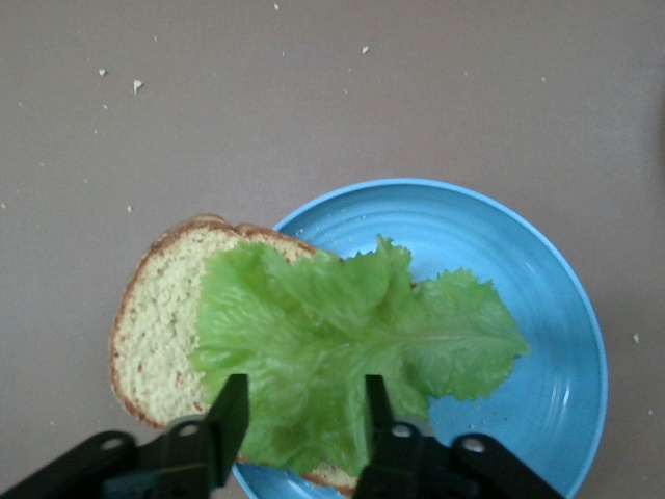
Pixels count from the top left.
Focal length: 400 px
distance camera to the bread located at (157, 333) (inches): 7
sensor-to-pixel (47, 19) distance (inches): 10
pixel of the lettuce: (343, 355)
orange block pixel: no orange block in view
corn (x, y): no corn visible
depth to pixel (548, 61) (inches): 9
